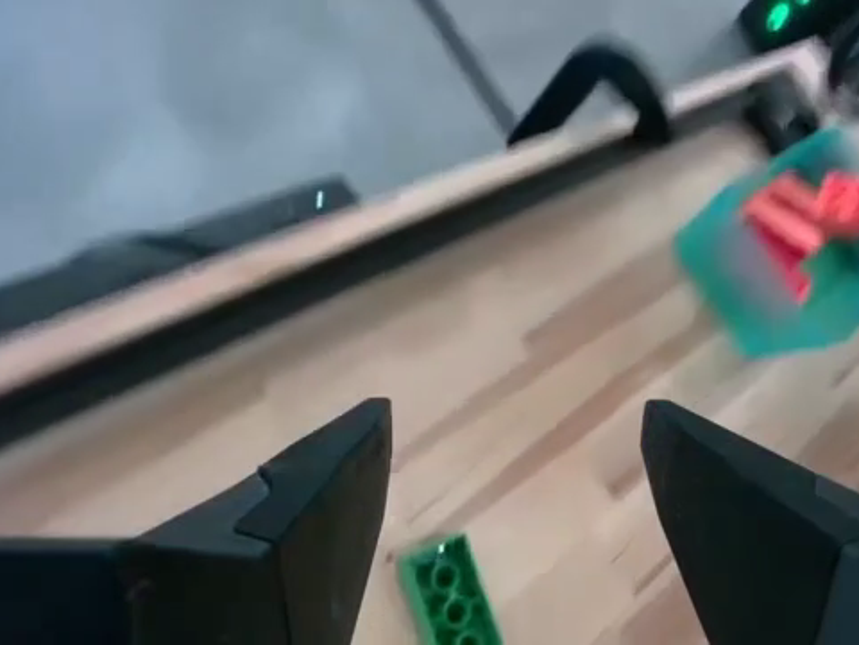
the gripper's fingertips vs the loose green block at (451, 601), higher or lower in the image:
higher
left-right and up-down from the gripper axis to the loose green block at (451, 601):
2.1 cm to the left, then 15.7 cm down
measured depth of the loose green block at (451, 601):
27.0 cm
